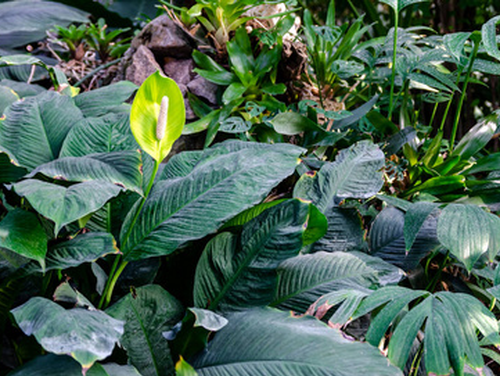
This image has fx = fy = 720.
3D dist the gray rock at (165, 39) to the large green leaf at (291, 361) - 1.2 m
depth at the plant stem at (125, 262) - 1.4 m
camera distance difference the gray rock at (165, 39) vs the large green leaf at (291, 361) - 0.9 m
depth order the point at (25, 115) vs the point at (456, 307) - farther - the point at (25, 115)
